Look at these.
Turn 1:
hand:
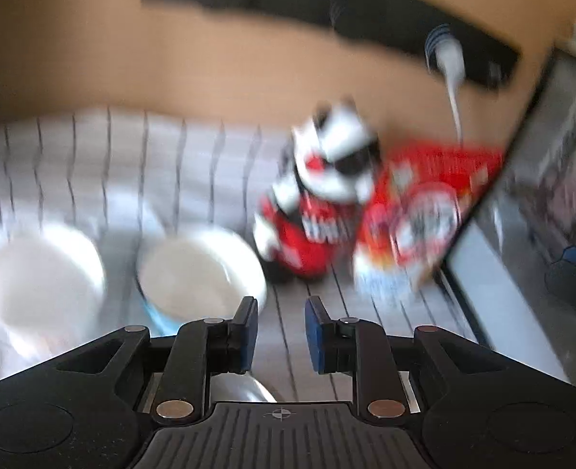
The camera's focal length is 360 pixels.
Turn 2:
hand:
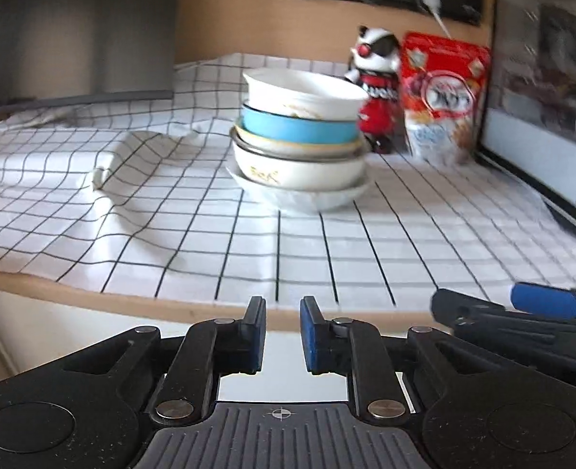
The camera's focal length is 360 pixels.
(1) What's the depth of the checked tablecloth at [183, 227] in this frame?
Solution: 37.2 centimetres
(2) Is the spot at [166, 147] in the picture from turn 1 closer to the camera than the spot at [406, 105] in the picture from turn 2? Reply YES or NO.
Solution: YES
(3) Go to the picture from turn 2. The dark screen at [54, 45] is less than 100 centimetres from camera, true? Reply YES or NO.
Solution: YES
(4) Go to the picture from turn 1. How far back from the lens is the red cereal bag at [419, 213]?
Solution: 43.0 centimetres
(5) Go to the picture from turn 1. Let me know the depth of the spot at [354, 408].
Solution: 6.4 centimetres
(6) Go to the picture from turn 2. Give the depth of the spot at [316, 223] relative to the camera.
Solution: 39.9 centimetres
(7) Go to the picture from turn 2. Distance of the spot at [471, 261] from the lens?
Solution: 34.5 centimetres
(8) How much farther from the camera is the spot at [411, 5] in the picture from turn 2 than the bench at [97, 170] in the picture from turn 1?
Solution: 21.1 centimetres
